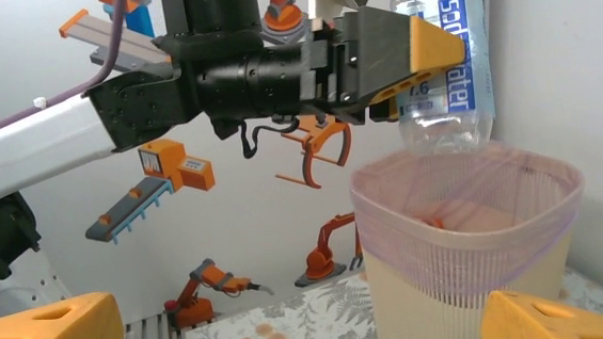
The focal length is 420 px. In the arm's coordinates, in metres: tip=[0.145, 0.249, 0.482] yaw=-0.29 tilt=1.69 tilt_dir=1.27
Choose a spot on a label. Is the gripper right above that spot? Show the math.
Label: at (460, 91)
Spot straight below the gripper: below the picture
Gap right in the picture ≈ 0.101 m
Gap up in the picture ≈ 0.187 m
Picture right, in the arm's axes = (cos(yaw), sin(yaw)) = (cos(-0.29), sin(-0.29)) = (0.958, -0.286)
Picture up, in the arm's axes = (-sin(yaw), cos(yaw)) = (0.286, 0.958)
Move = gap right · picture right + gap up · picture up = 0.101 · (0.958, -0.286) + 0.187 · (0.286, 0.958) = (0.150, 0.150) m
Target = tip + move = (0.145, 0.249) + (0.150, 0.150) = (0.295, 0.399) m
Length of the move = √(0.150² + 0.150²) = 0.212 m
Lined up (within 0.02 m)? 0.212 ≥ 0.02, so no
